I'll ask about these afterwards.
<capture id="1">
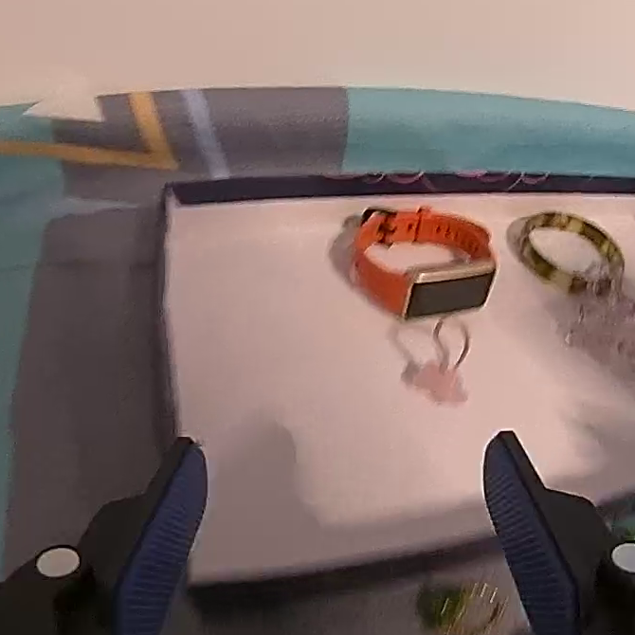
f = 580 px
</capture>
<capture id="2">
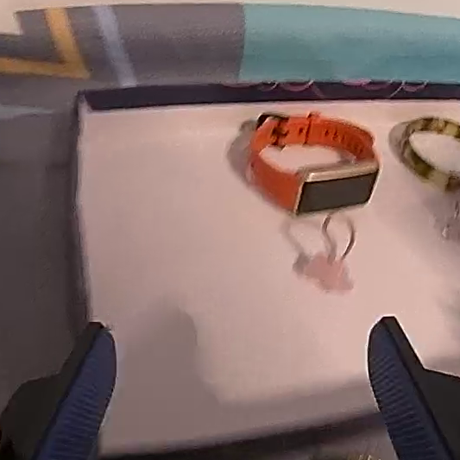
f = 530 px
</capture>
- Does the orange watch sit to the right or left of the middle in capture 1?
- Right
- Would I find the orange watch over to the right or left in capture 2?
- Right
